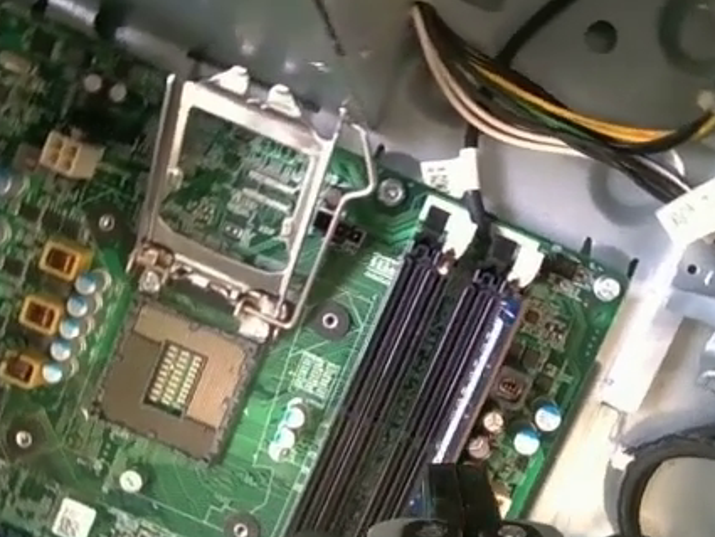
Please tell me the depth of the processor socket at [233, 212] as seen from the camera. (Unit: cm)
20.9 cm.
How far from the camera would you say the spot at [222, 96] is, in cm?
18.2 cm.
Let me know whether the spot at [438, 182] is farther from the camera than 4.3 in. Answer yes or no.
Yes.
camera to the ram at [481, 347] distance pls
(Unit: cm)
19.8 cm.
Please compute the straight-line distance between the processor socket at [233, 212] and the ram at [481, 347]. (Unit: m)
0.086 m.
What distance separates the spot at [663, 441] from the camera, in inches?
8.3 in.
